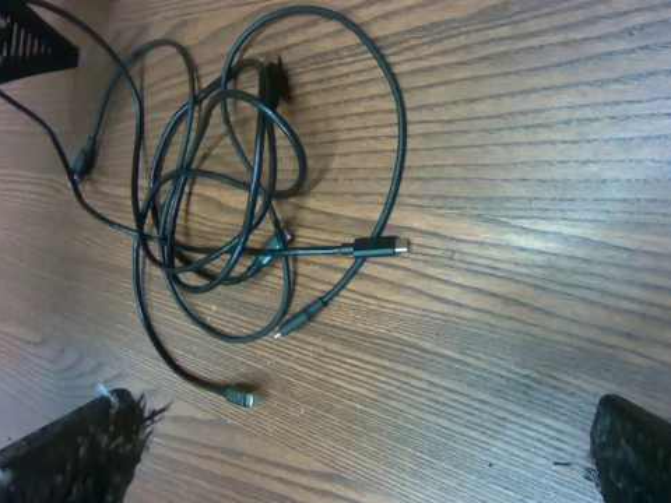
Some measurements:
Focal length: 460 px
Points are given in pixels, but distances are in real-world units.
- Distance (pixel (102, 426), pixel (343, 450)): 21.5cm
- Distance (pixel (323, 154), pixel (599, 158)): 14.8cm
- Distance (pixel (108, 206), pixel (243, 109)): 17.3cm
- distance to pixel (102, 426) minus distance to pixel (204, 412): -26.1cm
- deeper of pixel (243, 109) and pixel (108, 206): pixel (108, 206)
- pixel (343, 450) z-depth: 27.2cm
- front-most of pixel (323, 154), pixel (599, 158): pixel (599, 158)
